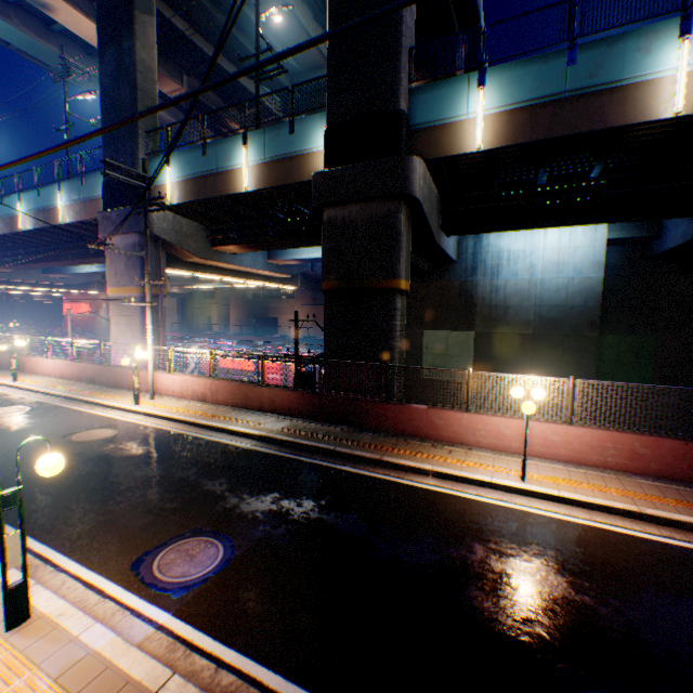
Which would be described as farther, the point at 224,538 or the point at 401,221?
the point at 401,221

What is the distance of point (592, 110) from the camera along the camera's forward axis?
10.2 metres

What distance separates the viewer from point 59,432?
448 inches

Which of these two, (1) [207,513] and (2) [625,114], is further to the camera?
(2) [625,114]

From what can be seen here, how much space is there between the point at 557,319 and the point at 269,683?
778 inches

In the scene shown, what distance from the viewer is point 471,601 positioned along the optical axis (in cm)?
489

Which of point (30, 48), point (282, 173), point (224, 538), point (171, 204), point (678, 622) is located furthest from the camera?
point (30, 48)

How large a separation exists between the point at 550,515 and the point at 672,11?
13.3 meters

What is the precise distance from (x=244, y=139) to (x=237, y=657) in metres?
17.7

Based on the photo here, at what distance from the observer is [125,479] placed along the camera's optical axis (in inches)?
327

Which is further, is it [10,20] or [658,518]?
[10,20]

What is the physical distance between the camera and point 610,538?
635 cm

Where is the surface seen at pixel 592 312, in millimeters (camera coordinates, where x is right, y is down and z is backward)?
(12675, -1755, -17828)

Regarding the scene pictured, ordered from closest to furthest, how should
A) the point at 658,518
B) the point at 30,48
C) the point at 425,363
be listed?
the point at 658,518
the point at 425,363
the point at 30,48

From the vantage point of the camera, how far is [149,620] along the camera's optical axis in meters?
4.49

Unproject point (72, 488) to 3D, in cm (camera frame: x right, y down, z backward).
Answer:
(-618, 320, -780)

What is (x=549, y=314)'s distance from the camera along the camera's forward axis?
18.7m

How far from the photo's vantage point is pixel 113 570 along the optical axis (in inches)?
211

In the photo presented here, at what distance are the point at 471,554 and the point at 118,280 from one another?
2094cm

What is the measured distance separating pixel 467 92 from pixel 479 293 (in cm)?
1075

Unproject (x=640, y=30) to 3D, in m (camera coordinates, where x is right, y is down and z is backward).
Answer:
(8.14, -8.74, -9.59)

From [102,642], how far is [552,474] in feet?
29.6

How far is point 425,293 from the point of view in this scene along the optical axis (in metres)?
21.4
